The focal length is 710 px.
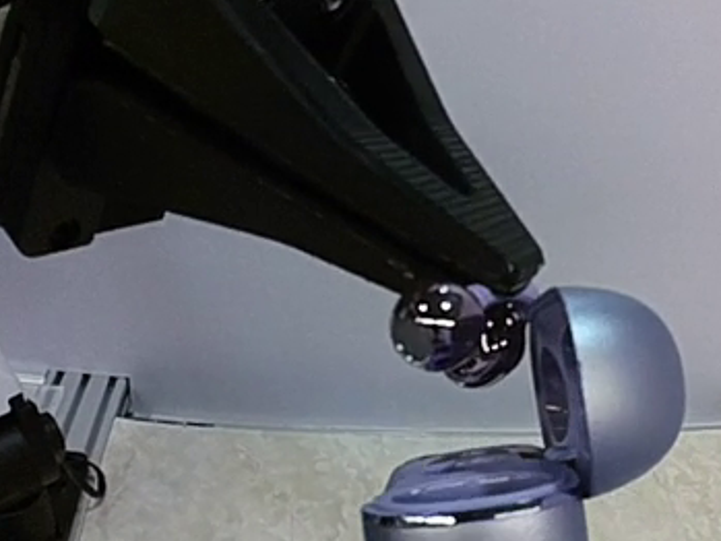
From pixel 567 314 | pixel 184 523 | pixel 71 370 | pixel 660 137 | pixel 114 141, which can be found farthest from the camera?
pixel 71 370

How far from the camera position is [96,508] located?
559 mm

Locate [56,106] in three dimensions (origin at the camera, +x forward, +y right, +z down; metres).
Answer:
(0.112, -0.053, -0.027)

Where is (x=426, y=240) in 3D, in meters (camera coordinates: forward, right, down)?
(0.099, 0.009, -0.004)

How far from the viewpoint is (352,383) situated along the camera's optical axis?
71.8 centimetres

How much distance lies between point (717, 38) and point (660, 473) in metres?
0.432

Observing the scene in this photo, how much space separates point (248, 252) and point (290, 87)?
0.553 m

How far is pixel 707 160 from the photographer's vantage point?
23.93 inches

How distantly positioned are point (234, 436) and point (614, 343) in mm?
613

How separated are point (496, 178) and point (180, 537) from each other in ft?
1.350

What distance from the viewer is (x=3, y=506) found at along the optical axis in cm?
44.9

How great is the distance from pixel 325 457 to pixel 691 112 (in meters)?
0.468

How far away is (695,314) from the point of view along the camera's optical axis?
0.700m

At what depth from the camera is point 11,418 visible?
17.29 inches

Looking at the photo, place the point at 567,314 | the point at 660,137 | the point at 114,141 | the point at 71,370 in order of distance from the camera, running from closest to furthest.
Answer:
the point at 567,314
the point at 114,141
the point at 660,137
the point at 71,370

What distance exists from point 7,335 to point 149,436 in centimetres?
19.6

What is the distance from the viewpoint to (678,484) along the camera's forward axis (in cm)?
63.6

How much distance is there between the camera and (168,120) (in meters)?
0.106

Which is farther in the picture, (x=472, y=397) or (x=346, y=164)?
(x=472, y=397)

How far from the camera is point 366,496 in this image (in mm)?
607

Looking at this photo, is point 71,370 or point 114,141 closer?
point 114,141

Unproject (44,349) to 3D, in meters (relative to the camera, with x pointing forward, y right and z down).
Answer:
(0.693, -0.335, 0.084)
